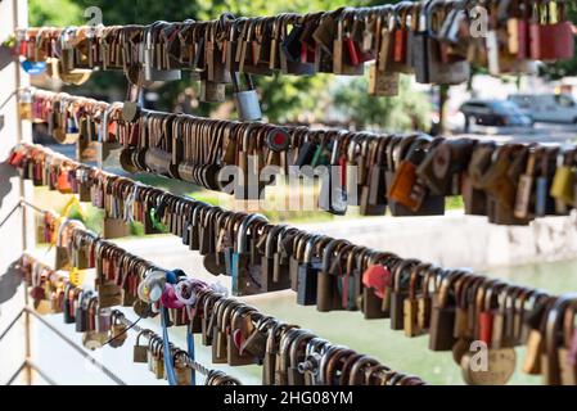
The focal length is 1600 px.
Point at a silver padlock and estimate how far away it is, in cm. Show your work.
Position in the image: (150, 59)
Endpoints: (148, 26), (161, 80)
Size in the image = √((161 − 148)² + (80 − 26)²) = 56 px
Real size ≈ 6.9 cm
Distance from the camera = focal length × real size ÷ size in the image = 1600 × 6.9 ÷ 56 = 197.1 cm
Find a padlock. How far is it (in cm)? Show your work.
Position in the image: (243, 262)
Endpoints: (244, 294), (246, 217)
Size in the image = √((246 − 244)² + (294 − 217)²) = 77 px
Real size ≈ 8.8 cm
Distance from the camera = focal length × real size ÷ size in the image = 1600 × 8.8 ÷ 77 = 182.9 cm
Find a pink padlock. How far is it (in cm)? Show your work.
Position in the image: (377, 279)
Endpoints: (372, 266), (383, 296)
Size in the image = √((383 − 372)² + (296 − 266)²) = 32 px
Real size ≈ 3.2 cm
Distance from the camera = focal length × real size ÷ size in the image = 1600 × 3.2 ÷ 32 = 160.0 cm
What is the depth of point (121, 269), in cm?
211.0
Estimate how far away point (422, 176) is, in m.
1.54
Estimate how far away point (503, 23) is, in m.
1.49
